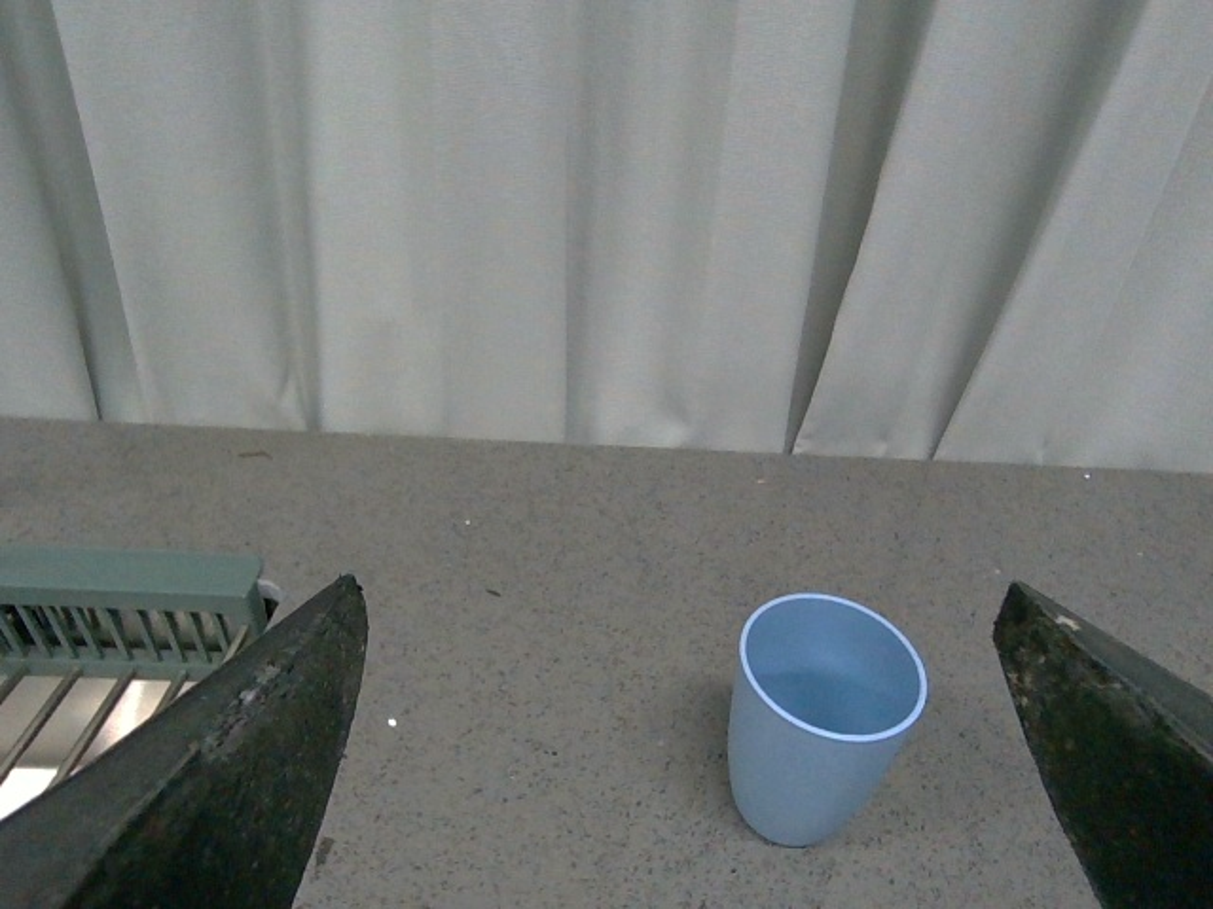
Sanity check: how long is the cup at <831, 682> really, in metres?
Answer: 0.113
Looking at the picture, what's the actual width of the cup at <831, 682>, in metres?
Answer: 0.074
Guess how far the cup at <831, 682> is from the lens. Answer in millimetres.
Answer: 367
